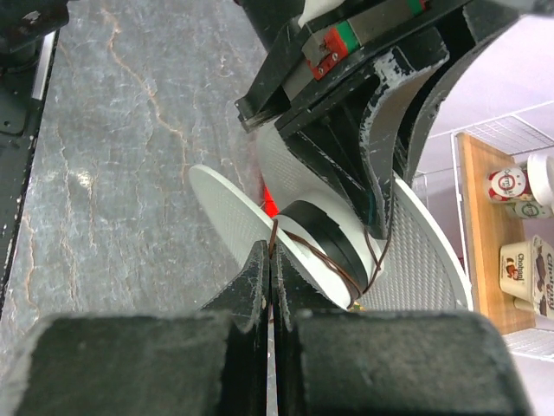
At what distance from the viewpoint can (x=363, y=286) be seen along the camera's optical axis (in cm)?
21.4

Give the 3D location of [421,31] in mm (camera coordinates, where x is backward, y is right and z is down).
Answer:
(-90, 40, -48)

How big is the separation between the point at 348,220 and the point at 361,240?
0.048ft

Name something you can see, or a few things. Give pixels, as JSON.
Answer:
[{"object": "hair-thin brown wire", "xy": [321, 256]}, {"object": "white spool", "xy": [227, 217]}]

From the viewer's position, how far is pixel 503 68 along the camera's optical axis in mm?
684

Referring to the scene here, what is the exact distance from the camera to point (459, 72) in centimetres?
11.8

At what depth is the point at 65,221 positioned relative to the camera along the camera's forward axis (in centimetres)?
40.4

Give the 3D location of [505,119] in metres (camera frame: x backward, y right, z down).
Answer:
(-0.447, 0.308, -0.119)

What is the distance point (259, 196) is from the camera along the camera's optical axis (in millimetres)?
570

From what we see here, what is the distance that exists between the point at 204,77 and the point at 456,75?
48.5 cm

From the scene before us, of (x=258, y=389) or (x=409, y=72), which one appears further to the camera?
(x=409, y=72)

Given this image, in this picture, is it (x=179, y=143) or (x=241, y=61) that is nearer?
(x=179, y=143)

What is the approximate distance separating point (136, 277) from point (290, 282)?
397 mm

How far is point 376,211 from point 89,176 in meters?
0.387

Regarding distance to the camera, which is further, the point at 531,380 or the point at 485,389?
the point at 531,380

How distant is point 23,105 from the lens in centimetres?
39.0

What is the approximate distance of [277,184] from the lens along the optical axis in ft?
0.887

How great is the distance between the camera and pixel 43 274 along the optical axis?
1.262 ft
